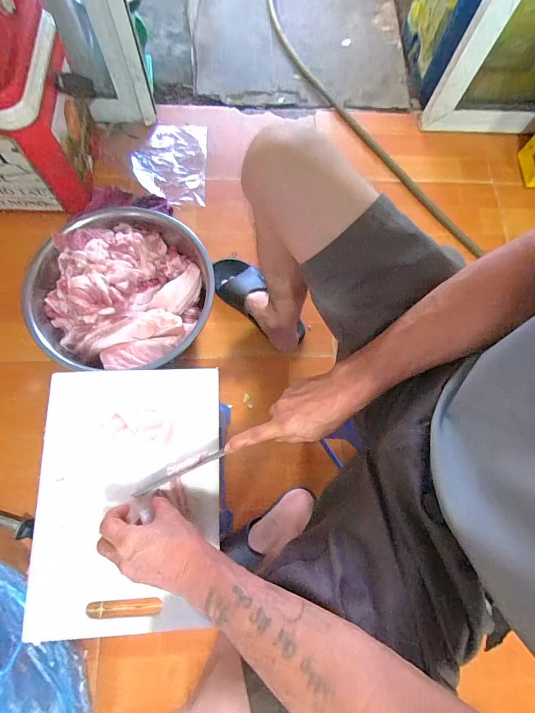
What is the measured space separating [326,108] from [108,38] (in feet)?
1.868

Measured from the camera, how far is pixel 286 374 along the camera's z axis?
811mm

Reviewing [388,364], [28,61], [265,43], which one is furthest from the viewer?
[265,43]

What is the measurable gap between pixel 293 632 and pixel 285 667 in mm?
24

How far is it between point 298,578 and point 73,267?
0.672 m

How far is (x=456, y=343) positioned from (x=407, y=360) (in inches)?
1.94

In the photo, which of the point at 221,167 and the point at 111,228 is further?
the point at 221,167

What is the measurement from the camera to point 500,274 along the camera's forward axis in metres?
0.324

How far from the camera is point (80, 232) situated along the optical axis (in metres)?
0.730

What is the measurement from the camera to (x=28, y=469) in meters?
0.721

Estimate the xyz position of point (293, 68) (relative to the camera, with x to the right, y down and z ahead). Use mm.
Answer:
(78, -857, 1045)

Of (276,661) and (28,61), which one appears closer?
(276,661)

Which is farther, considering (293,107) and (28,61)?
(293,107)

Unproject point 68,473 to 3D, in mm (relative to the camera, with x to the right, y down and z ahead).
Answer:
(-278, 164, 490)

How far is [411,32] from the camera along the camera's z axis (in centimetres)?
103.9

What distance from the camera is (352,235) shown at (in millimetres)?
388

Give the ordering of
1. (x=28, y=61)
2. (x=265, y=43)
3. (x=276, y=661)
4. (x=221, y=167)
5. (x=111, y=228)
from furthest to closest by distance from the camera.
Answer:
1. (x=265, y=43)
2. (x=221, y=167)
3. (x=111, y=228)
4. (x=28, y=61)
5. (x=276, y=661)

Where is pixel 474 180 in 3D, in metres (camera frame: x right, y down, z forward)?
(0.566, -0.482, 0.962)

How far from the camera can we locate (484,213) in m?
0.950

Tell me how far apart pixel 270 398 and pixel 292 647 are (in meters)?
0.530

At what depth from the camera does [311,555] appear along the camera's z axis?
0.431 metres

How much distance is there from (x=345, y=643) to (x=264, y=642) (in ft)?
0.225

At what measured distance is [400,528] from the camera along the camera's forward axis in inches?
13.86
